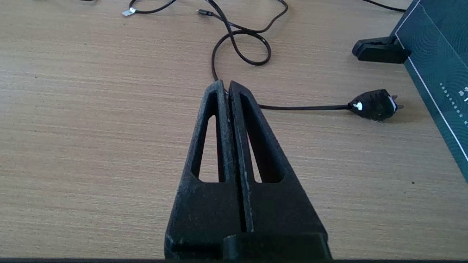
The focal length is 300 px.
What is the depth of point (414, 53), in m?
0.382
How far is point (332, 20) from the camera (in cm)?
44.8
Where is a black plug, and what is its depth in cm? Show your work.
Pixel: (374, 106)
Edge pixels: (356, 114), (396, 96)
Span in the image = sqrt((396 - 356)^2 + (114 - 96)^2) = 44 px
Real span ≈ 4.9 cm
Depth = focal length * real span / span in the image = 300 * 4.9 / 44 = 33.4 cm
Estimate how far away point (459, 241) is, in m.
0.251
